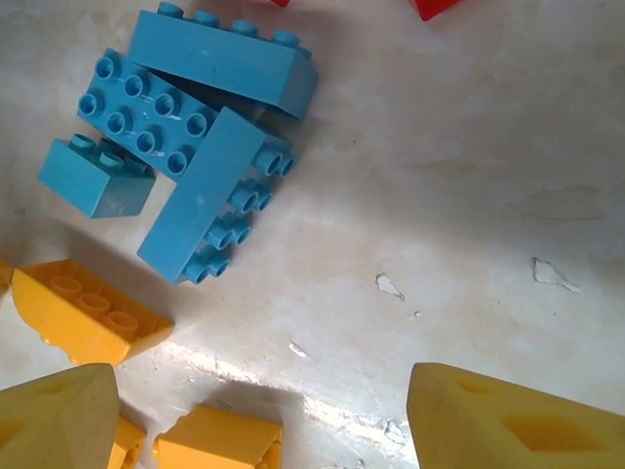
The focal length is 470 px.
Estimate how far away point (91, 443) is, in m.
0.081
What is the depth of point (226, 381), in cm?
19.7
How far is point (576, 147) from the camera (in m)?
0.151
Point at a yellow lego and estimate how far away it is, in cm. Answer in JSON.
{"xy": [215, 450], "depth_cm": 16.7}
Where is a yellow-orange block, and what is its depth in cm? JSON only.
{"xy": [79, 314], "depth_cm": 18.3}
